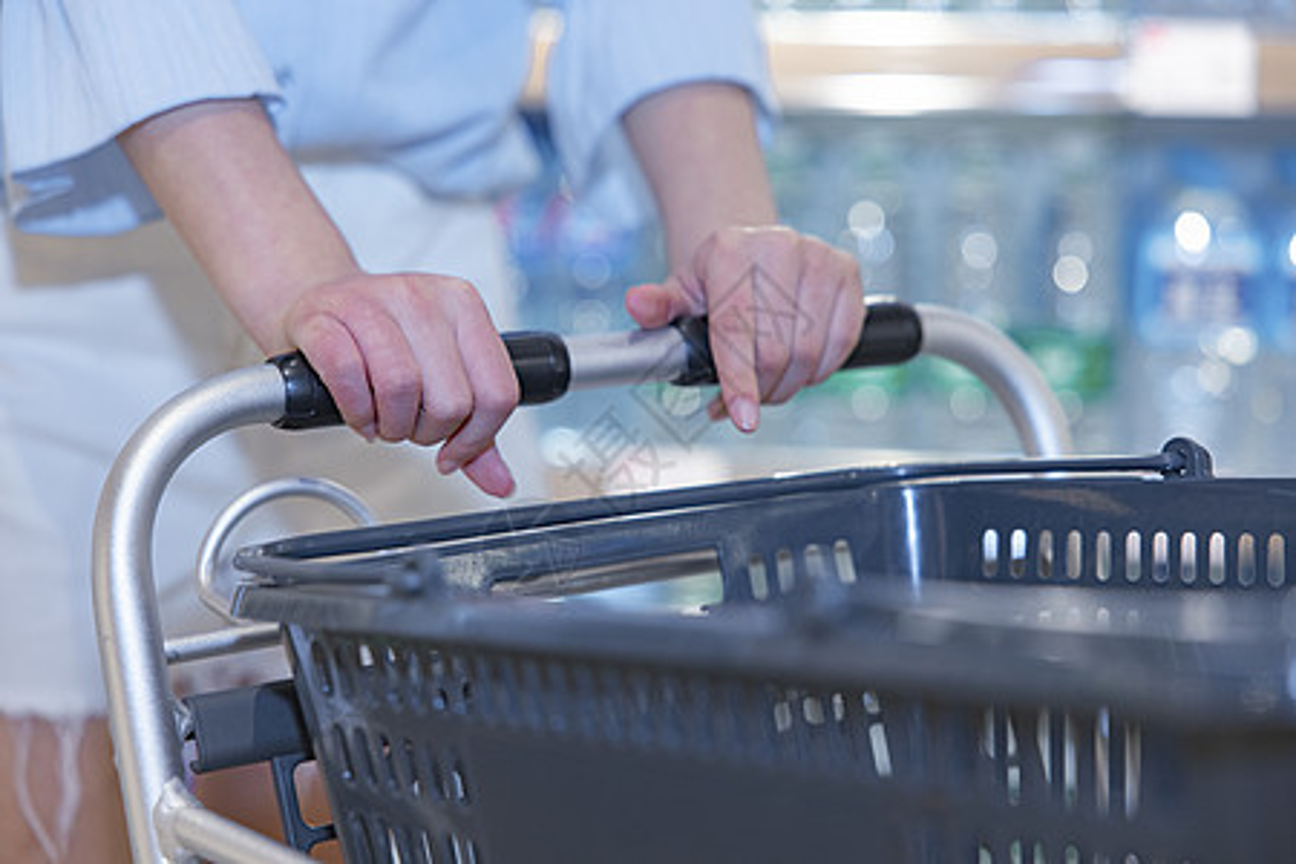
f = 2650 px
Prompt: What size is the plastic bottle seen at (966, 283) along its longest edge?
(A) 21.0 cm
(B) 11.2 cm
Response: (A) 21.0 cm

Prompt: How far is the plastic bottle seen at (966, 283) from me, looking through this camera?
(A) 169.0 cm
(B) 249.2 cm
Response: (A) 169.0 cm

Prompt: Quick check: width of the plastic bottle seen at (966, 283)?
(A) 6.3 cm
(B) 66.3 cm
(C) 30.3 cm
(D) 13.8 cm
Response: (A) 6.3 cm

